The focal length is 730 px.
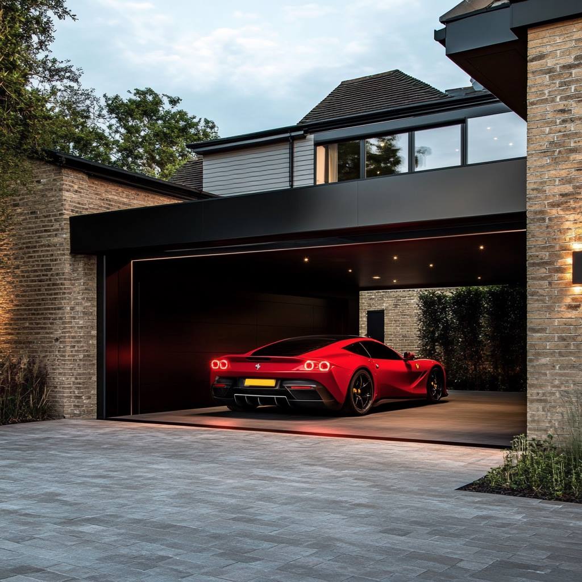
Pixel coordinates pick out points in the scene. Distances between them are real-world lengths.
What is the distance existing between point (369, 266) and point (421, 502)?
8634mm

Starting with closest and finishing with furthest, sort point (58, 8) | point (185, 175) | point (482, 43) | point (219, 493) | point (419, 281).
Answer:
point (219, 493) < point (482, 43) < point (58, 8) < point (419, 281) < point (185, 175)

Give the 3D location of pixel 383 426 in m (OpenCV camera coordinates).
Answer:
(1.31, 1.91, 10.36)

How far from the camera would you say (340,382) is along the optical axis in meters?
10.9

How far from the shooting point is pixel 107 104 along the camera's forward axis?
40.0 m

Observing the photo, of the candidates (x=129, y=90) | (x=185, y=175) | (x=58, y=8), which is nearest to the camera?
(x=58, y=8)

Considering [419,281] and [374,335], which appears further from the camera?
[374,335]

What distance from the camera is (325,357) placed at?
10.8m

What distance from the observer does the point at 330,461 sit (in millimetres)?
7363

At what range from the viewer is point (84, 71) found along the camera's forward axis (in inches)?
626

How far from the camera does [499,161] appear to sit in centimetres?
806

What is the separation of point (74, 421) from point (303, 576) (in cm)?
799

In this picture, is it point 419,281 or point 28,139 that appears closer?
point 28,139

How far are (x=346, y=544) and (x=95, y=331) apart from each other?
26.7ft

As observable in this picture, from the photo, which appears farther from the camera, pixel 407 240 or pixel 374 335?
pixel 374 335

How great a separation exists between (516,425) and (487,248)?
2.68m

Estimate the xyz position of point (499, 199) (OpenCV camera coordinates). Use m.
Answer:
(2.31, -1.01, 8.11)

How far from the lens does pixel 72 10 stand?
12.0 metres

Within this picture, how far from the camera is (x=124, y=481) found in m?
6.21

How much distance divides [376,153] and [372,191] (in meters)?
7.77

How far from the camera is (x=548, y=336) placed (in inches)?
271

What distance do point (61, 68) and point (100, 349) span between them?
21.8ft

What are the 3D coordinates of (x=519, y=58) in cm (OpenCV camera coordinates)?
(236, -239, 755)
